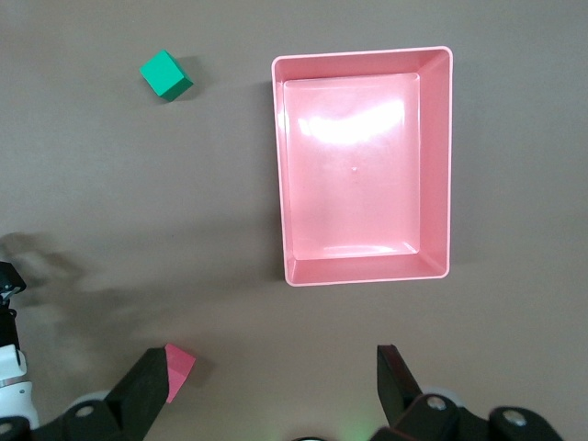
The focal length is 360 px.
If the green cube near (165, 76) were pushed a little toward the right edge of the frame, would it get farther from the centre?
no
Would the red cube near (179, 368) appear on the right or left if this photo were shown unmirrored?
left
